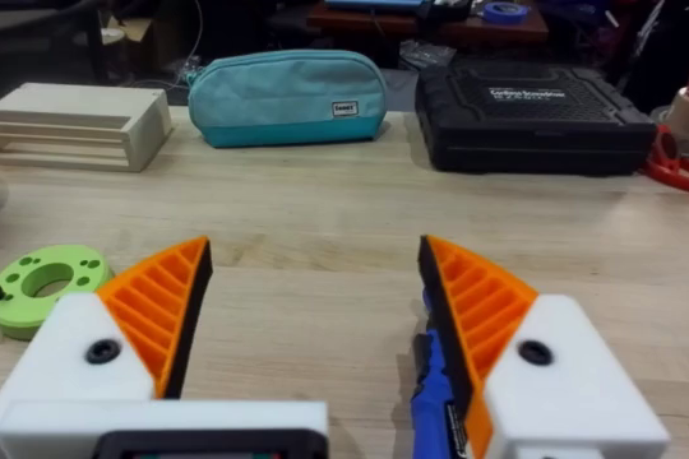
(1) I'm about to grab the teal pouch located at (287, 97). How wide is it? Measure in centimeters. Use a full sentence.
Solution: The teal pouch located at (287, 97) has a width of 10.8 cm.
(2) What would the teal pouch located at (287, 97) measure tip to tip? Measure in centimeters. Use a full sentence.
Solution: Taking its longest dimension, the teal pouch located at (287, 97) measures about 23.6 cm.
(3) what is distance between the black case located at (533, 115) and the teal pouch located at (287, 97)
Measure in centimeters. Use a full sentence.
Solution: The real-world distance between the black case located at (533, 115) and the teal pouch located at (287, 97) is approximately 27.0 cm.
